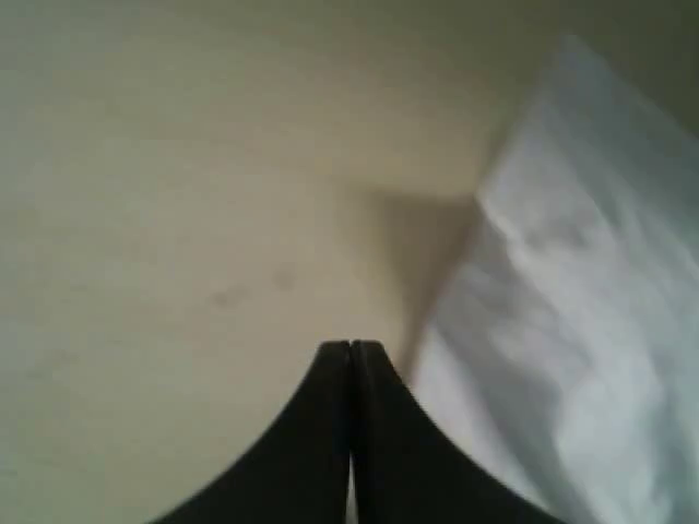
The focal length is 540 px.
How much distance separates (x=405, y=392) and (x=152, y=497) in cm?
15.1

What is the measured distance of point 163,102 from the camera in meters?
0.26

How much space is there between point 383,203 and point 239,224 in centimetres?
7.2

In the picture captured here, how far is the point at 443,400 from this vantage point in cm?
23.8

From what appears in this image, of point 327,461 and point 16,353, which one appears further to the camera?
point 16,353

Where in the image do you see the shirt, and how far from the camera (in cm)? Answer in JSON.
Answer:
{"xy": [580, 328], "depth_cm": 26.2}

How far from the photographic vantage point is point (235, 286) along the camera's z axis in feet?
0.77

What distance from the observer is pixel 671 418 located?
0.24 metres

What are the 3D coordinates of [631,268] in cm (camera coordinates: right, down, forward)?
(15.1, 1.6, 28.7)

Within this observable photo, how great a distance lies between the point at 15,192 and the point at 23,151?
0.02m

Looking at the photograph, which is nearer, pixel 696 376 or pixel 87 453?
pixel 87 453

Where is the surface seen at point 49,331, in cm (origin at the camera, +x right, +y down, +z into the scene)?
(-11.6, 3.7, 21.2)

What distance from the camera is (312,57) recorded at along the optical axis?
28.7cm

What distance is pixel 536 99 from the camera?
12.44 inches

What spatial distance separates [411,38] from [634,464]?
0.24 meters

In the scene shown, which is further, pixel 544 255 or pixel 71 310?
pixel 544 255

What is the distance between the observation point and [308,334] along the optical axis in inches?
9.27

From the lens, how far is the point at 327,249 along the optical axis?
25.2 cm
